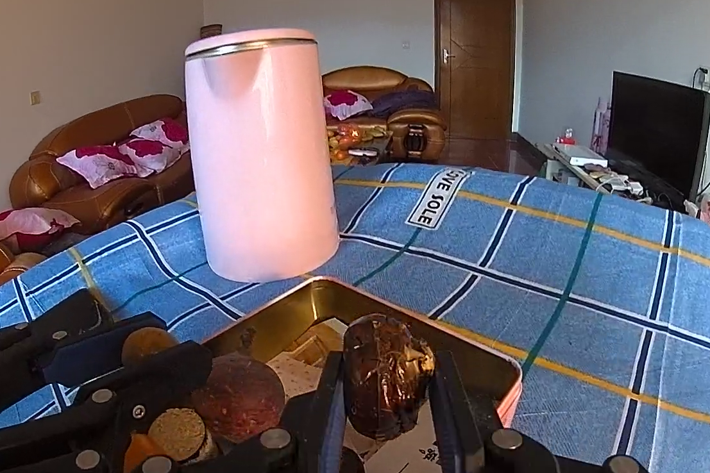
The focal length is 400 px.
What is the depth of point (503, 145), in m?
4.157
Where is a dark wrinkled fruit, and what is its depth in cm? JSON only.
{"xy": [386, 365], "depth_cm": 10.3}
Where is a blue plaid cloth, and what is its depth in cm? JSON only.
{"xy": [667, 341], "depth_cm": 24.1}
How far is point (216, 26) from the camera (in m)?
3.580
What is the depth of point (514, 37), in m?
3.701
